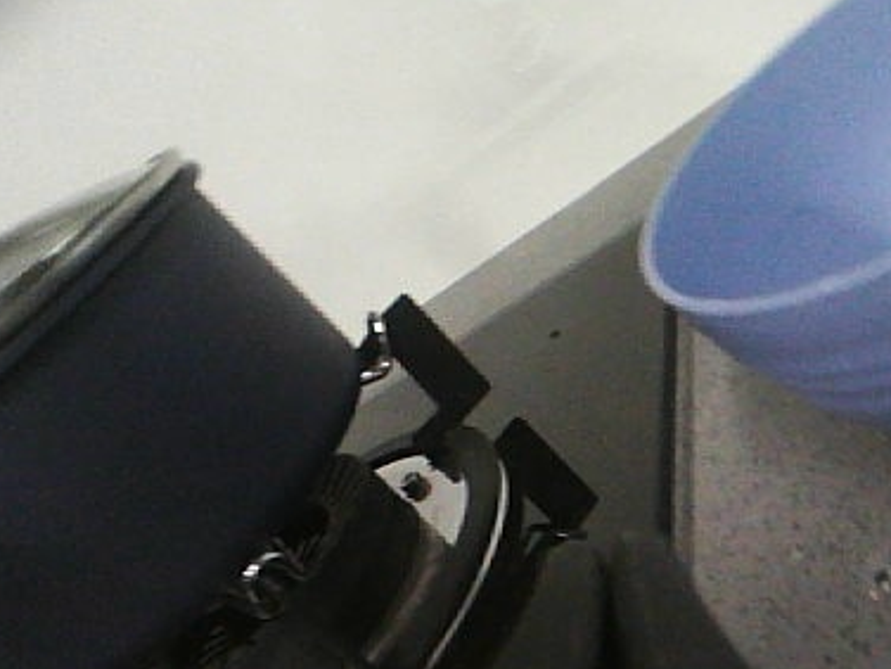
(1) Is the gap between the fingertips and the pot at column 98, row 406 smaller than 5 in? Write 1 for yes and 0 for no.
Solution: 0
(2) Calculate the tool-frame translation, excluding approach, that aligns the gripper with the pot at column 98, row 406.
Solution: 5.0 in to the left, then 2.1 in down
